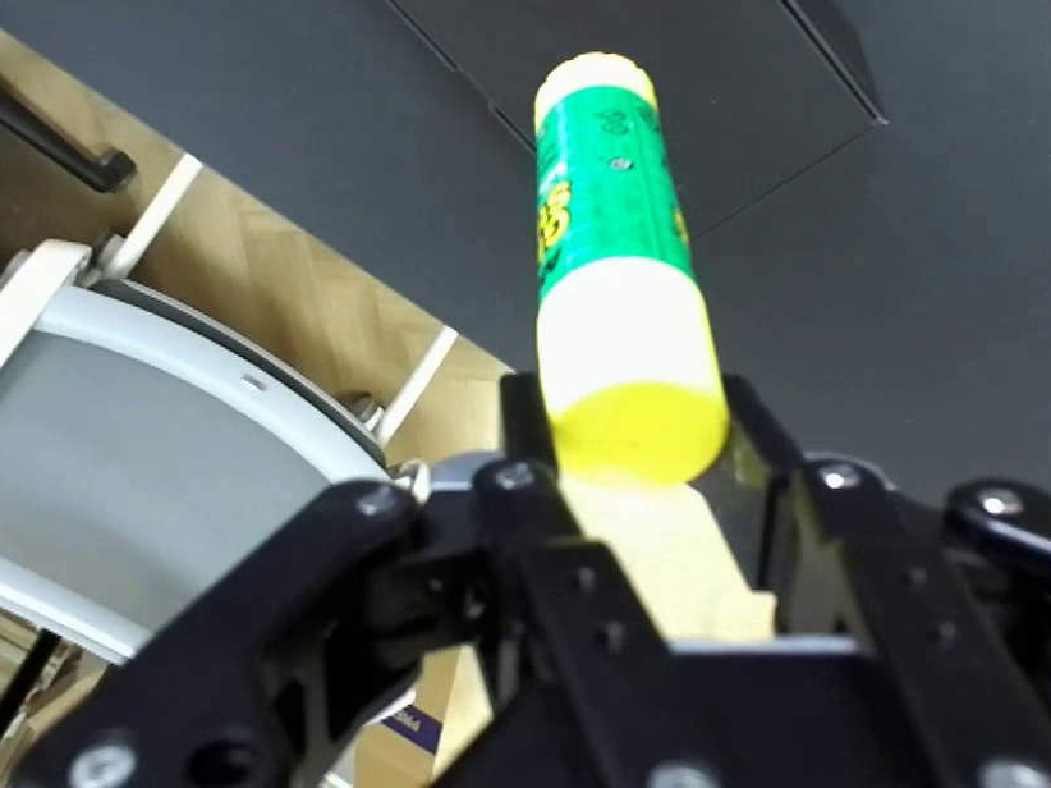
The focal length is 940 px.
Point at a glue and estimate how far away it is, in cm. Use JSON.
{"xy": [614, 200], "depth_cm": 18.3}
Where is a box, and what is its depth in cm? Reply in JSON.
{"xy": [643, 21], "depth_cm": 30.5}
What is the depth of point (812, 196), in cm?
41.6
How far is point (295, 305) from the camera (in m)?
1.53
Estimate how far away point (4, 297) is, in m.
0.89
